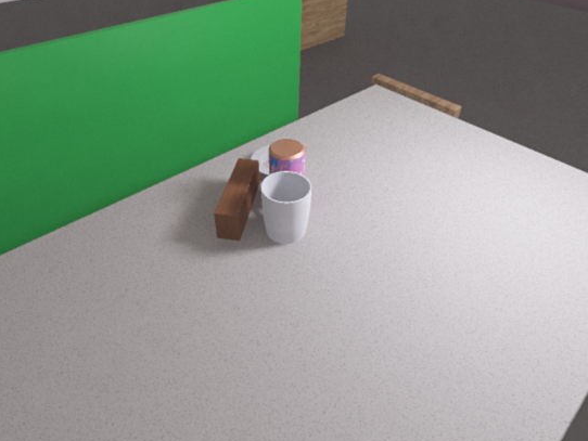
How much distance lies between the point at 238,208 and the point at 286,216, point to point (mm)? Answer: 90mm.
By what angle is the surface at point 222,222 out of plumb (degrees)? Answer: 0 deg.
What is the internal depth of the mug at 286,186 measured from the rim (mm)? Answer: 94mm.
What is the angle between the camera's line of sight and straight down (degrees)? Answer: 47 deg.
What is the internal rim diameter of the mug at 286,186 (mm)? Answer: 80mm.
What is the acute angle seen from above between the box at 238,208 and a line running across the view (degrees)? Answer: 81 deg.
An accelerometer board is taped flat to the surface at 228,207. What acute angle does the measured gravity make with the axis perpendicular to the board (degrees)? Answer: 0 deg.
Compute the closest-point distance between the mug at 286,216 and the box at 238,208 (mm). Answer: 29mm.
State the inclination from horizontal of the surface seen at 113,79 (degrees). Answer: 90 deg.
